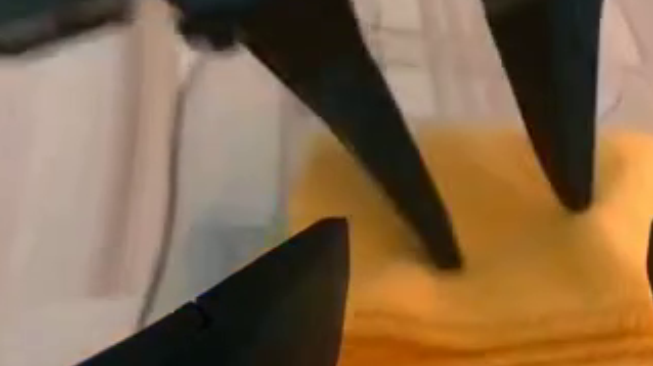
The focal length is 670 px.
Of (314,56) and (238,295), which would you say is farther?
(314,56)

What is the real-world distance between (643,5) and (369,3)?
0.512 feet

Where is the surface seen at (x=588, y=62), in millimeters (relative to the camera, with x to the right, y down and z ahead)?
(63, -29, 151)

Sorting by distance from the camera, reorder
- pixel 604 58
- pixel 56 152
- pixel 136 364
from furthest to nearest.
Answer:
pixel 604 58, pixel 56 152, pixel 136 364

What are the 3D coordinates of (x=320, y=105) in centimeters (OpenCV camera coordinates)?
(-0.1, -1.7, 14.5)

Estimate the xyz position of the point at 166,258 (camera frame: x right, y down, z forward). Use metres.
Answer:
(-0.057, 0.028, 0.265)

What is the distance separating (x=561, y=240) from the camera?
0.165 meters

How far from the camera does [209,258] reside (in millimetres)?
266

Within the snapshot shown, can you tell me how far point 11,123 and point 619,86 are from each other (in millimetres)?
274

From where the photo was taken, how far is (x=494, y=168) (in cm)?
18.0

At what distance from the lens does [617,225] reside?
0.545ft

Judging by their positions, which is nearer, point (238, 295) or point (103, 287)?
point (238, 295)

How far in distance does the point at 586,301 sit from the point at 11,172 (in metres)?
0.226

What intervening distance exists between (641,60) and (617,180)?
181 mm

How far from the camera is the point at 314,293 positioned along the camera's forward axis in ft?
0.285

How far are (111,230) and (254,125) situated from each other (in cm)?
7.0

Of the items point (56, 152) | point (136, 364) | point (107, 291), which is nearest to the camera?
point (136, 364)

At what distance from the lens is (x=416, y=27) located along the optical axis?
0.328 metres

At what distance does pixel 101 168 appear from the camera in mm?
284

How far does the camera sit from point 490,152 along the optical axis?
184 millimetres

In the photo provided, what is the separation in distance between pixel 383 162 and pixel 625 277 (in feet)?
0.217

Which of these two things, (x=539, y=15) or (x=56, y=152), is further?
(x=56, y=152)

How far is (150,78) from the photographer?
1.008ft
